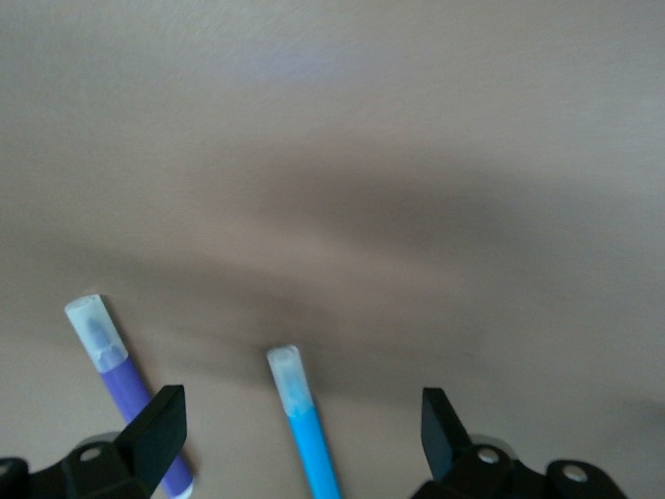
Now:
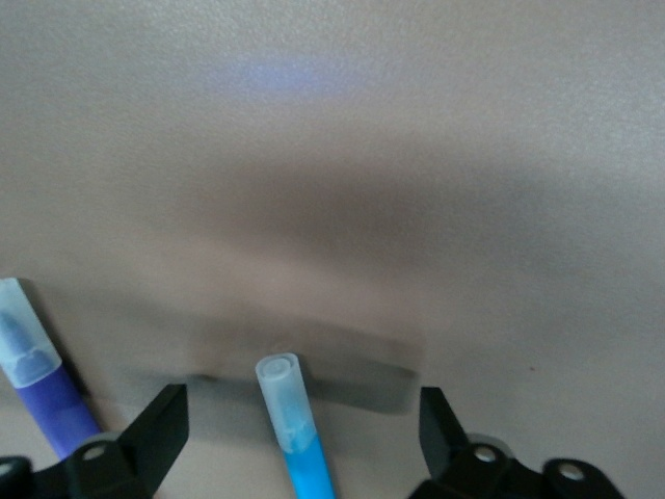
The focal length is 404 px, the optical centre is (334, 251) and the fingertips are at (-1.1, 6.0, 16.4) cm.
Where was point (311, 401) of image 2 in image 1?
[308, 381]
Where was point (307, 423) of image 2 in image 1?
[305, 397]
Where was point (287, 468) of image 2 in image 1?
[291, 430]
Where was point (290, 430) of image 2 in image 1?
[293, 401]
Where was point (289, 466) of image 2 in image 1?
[293, 426]
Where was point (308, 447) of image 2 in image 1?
[306, 413]
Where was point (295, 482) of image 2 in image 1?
[297, 440]
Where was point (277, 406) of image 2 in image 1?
[284, 384]
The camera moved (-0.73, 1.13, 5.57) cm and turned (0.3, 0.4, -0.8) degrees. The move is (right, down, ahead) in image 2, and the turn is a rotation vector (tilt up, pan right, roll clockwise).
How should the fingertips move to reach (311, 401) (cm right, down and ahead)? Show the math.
Same point in image 1: (308, 381)
Lens distortion: small
Corrected for the turn = (308, 381) rotated by (-0.3, -0.4, 0.8) degrees = (303, 383)
Disparity in y = 383 − 401 = -18 px
Pixels from centre = 383 − 251 = 132 px
Depth = (focal length × move down − pixels from centre × move ahead) / disparity = (404 × 1.13 − 132 × 5.57) / (-18) = (456.52 − 735.24) / (-18) = -278.72 / (-18) = 15.5 cm
Right of the camera = (x − centre x) × depth / focal length = (311 − 334) × 15.5 / 404 = -0.9 cm
Down from the camera = (y − centre y) × depth / focal length = (401 − 251) × 15.5 / 404 = 5.8 cm
From the fingertips = (right, down, depth) − fingertips = (-0.9, 5.8, 15.5) − (-1.1, 6.0, 16.4) = (0.2, -0.2, -0.9) cm
Between the fingers? yes
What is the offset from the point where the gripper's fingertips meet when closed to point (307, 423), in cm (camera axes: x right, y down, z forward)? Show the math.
Same point in image 1: (305, 397)
Lens distortion: small
Corrected for the turn = (305, 397) rotated by (-0.3, -0.4, 0.8) degrees = (300, 399)
Disparity in y = 399 − 423 = -24 px
Pixels from centre = 399 − 251 = 148 px
Depth = (focal length × move down − pixels from centre × move ahead) / disparity = (404 × 1.13 − 148 × 5.57) / (-24) = (456.52 − 824.36) / (-24) = -367.84 / (-24) = 15.3 cm
Right of the camera = (x − centre x) × depth / focal length = (307 − 334) × 15.3 / 404 = -1.0 cm
Down from the camera = (y − centre y) × depth / focal length = (423 − 251) × 15.3 / 404 = 6.5 cm
From the fingertips = (right, down, depth) − fingertips = (-1.0, 6.5, 15.3) − (-1.1, 6.0, 16.4) = (0.1, 0.5, -1.1) cm
Between the fingers? yes
